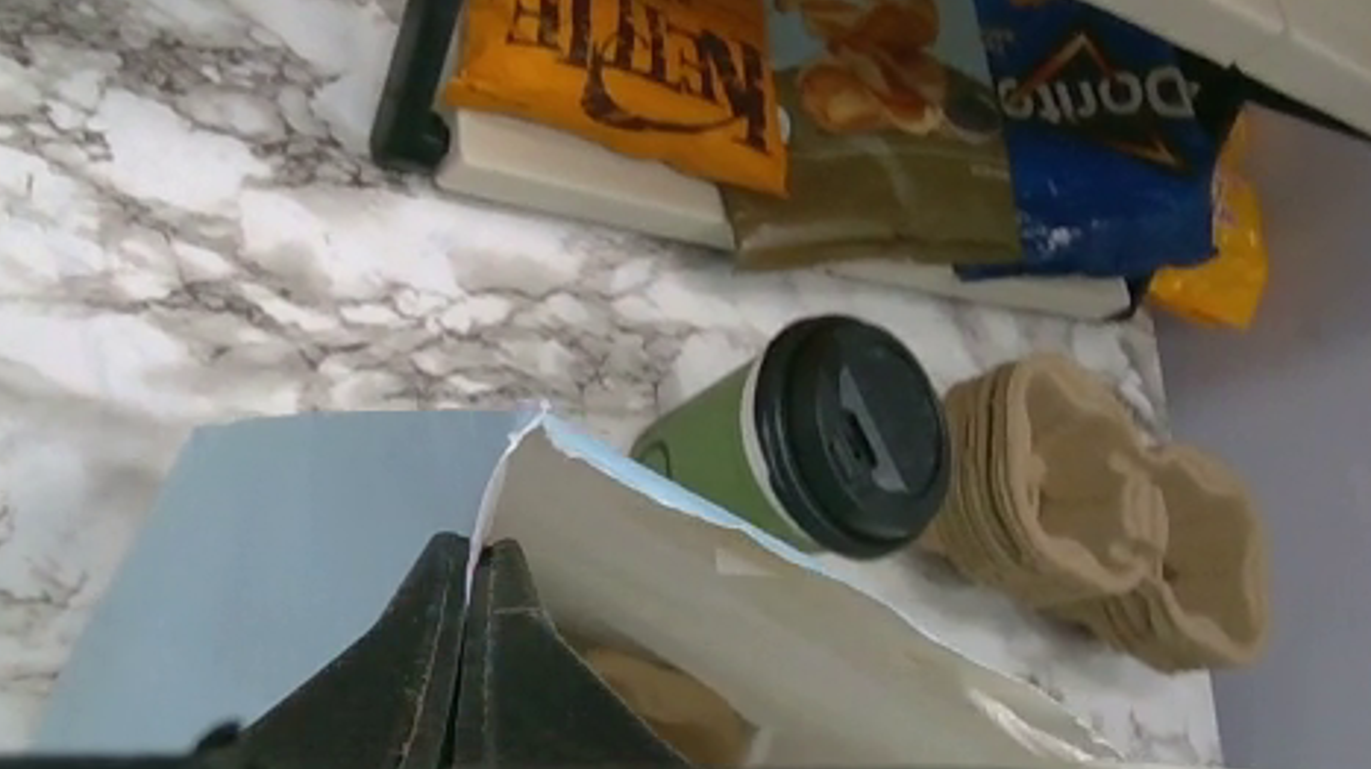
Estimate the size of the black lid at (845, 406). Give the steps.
Actual span ≈ 8.4 cm
Endpoints: (824, 319), (882, 552)
Span in the image = sqrt((882 - 824)^2 + (552 - 319)^2) = 240 px
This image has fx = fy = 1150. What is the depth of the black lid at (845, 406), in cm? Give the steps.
Distance from the camera = focal length * actual span / span in the image = 1150 * 8.4 / 240 = 40.2 cm
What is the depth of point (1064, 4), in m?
0.67
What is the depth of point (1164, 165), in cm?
63.8
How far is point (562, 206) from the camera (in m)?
0.50
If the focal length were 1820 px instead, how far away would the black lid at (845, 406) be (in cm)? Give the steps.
Distance from the camera = focal length * actual span / span in the image = 1820 * 8.4 / 240 = 63.7 cm
